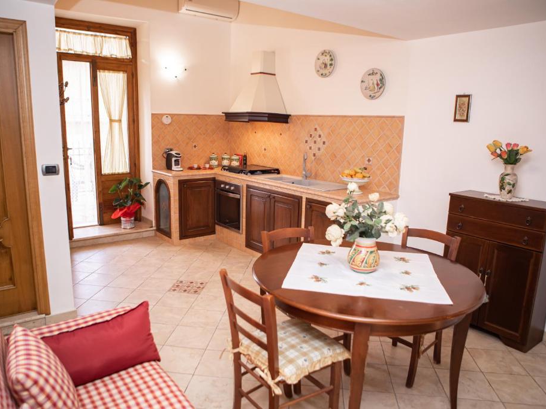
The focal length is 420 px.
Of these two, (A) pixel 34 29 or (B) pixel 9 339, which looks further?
(A) pixel 34 29

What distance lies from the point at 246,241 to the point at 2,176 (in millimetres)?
2812

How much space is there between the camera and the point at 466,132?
355 centimetres

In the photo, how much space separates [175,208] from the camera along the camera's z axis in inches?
207

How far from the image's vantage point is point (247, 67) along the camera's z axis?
222 inches

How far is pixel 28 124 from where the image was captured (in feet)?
9.52

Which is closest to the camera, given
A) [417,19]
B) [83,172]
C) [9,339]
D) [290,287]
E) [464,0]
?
[9,339]

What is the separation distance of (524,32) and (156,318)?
361 centimetres

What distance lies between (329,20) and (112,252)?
141 inches

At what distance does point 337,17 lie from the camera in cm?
302

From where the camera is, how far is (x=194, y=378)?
8.75 feet

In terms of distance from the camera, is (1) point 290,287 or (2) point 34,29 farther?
(2) point 34,29

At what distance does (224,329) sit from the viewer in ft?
10.8

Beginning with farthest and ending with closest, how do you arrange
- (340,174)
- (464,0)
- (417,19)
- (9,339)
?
(340,174) > (417,19) > (464,0) > (9,339)

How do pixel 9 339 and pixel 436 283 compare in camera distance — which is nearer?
pixel 9 339

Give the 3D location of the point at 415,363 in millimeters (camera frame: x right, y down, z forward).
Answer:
(871, 974, 2586)

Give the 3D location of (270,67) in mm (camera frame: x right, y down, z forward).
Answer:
(-31, -1715, 5266)

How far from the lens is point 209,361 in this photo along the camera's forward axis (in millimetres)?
2849

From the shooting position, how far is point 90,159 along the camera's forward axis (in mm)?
5499

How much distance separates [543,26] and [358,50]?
1.68 meters

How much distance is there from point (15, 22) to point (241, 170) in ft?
9.56

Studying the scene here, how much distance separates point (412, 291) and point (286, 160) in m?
3.34

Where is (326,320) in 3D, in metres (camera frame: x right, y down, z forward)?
(0.25, 0.53, 1.92)
